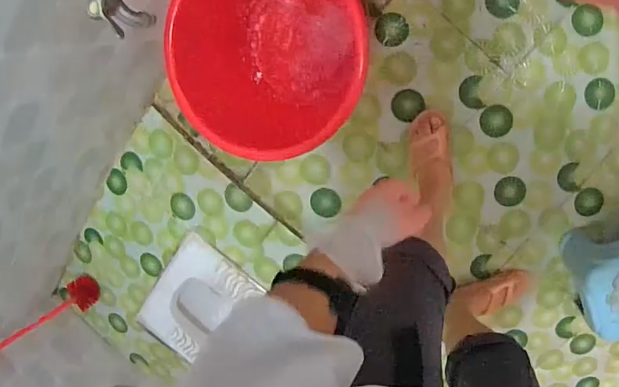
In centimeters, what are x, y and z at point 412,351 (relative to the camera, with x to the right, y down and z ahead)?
(11.1, 19.1, 54.4)

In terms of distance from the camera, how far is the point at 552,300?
107.2 cm

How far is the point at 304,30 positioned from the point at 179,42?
1.003ft

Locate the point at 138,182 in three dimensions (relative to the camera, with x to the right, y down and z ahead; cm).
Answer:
(-47.2, -1.1, 125.2)

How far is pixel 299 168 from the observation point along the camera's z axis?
3.706ft

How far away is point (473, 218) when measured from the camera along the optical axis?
1.062 metres

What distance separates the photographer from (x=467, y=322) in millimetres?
1027

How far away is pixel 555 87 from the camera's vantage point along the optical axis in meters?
0.912

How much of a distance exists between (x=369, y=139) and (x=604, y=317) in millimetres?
665

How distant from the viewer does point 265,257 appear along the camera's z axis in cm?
120.0

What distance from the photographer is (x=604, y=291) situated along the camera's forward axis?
85.8cm

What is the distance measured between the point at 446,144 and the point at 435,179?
7.8 cm

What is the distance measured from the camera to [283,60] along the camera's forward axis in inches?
38.85

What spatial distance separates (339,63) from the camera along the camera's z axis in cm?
96.8

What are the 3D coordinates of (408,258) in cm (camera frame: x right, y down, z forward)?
(12.8, 8.8, 62.8)
